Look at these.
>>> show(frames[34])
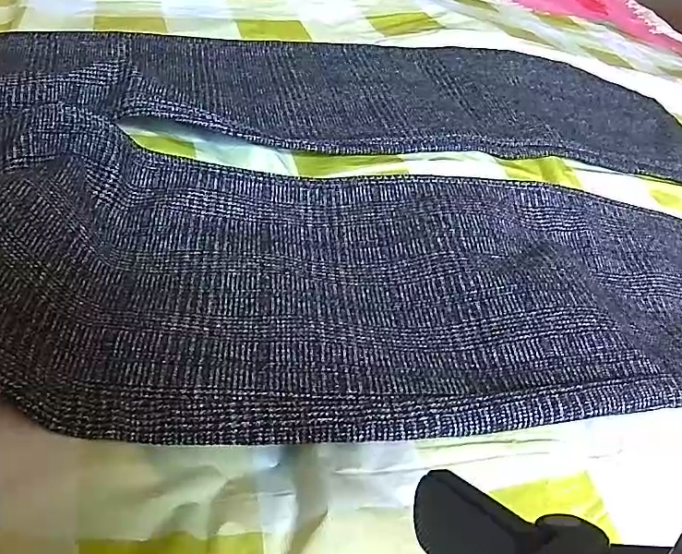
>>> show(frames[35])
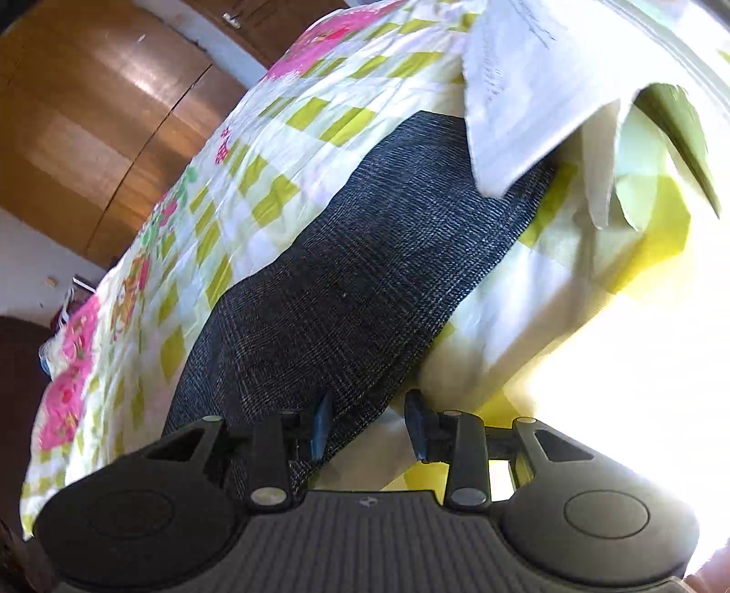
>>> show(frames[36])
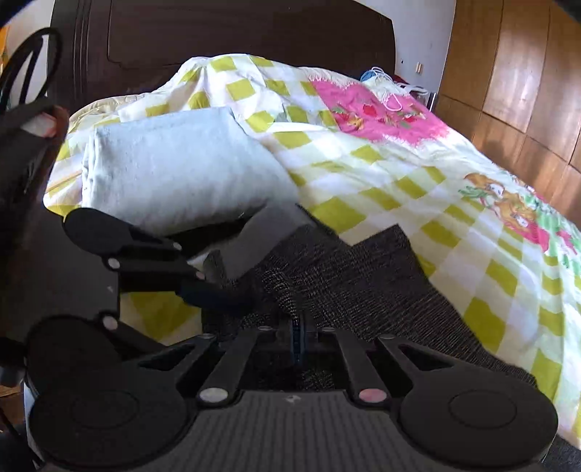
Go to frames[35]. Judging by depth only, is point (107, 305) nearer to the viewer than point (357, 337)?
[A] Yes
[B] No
[B]
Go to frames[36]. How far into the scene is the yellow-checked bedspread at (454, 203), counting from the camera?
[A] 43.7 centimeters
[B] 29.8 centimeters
[A]
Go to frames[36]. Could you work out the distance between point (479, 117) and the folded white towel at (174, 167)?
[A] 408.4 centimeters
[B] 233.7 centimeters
[B]
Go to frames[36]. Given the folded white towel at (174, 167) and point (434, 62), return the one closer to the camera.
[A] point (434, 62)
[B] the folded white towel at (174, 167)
[B]
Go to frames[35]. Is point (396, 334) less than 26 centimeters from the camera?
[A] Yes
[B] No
[A]
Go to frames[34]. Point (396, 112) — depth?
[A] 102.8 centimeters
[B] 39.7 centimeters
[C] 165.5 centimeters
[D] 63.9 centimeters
[B]
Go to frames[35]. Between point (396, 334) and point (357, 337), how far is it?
2.2 centimeters
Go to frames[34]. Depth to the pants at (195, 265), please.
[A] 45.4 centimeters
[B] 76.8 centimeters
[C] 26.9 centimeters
[C]
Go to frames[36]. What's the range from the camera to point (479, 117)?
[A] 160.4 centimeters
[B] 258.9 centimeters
[A]
